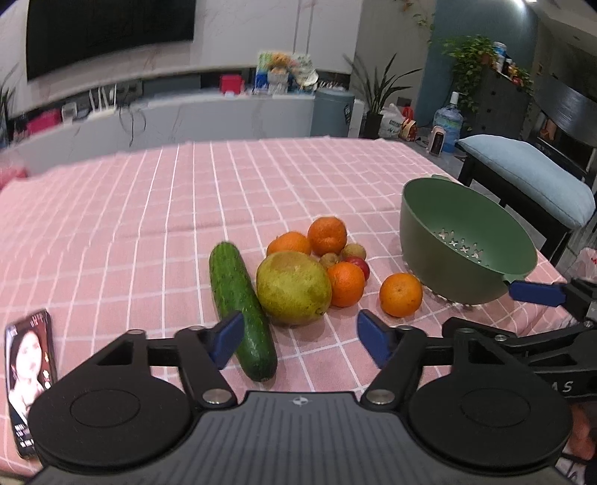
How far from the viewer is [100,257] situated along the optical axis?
0.28 metres

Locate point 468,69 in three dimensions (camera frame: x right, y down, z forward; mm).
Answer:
(1456, -1575, 1713)

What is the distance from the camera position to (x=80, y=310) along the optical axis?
21.9cm

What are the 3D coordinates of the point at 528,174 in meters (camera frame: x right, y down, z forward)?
(0.553, -0.184, 0.491)

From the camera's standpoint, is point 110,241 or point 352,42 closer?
point 110,241

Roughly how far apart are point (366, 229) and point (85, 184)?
1.664 feet

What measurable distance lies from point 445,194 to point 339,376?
29.2 centimetres

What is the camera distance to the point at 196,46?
1.31 metres

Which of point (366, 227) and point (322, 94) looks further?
point (322, 94)

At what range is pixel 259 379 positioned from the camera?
7.97 inches

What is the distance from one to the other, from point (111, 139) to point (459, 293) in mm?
1783

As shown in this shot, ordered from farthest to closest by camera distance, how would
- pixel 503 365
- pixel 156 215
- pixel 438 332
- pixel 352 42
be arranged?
pixel 352 42
pixel 156 215
pixel 438 332
pixel 503 365

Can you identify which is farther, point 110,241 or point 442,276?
point 110,241

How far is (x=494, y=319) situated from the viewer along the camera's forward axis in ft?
0.91

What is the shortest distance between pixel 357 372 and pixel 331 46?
205.1 centimetres

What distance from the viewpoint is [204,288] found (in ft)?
0.87

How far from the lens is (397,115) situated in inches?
76.44

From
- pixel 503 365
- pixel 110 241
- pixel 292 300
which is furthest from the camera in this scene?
pixel 110 241

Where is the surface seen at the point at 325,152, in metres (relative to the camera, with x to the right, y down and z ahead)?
(0.052, -0.207, 0.567)

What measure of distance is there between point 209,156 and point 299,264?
0.38 meters

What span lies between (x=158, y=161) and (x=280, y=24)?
1.58 meters

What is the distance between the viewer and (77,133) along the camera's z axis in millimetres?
1148

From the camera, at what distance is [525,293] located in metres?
0.19
